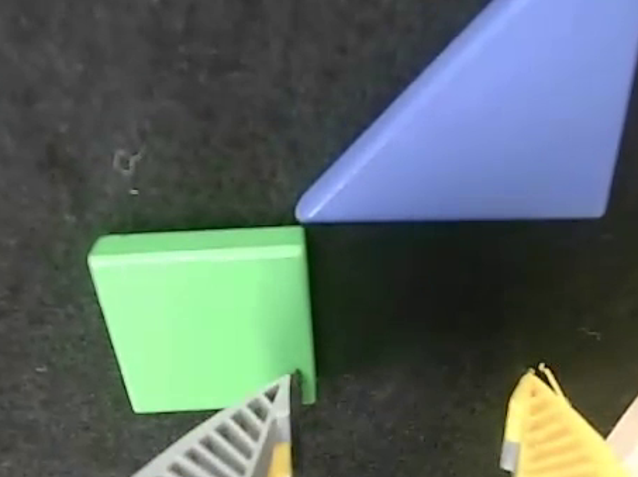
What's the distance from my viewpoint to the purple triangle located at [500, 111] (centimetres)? 9.1 cm.
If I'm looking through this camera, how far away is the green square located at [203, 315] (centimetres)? 11.0 cm.
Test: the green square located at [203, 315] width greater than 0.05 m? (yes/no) No.
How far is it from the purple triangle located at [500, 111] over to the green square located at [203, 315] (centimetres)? 5.8 cm.
